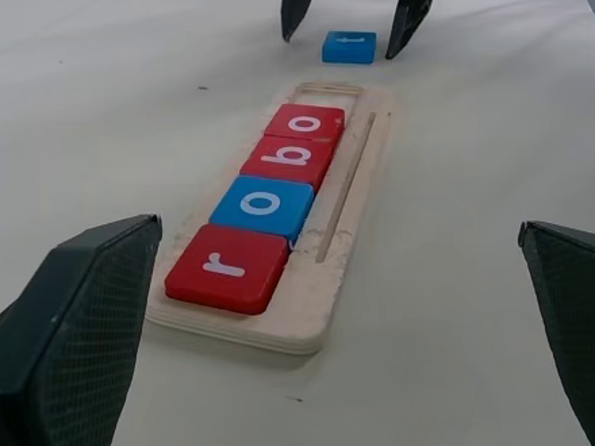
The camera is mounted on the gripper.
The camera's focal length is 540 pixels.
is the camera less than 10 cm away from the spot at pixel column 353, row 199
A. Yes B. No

B

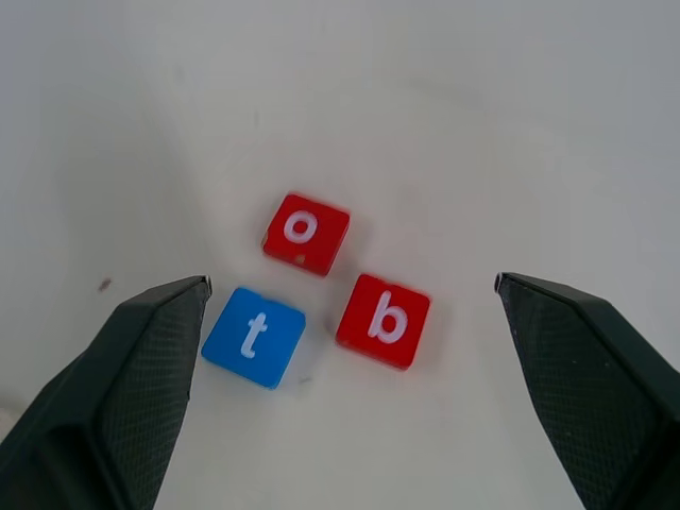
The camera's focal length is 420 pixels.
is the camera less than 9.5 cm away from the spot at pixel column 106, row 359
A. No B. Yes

B

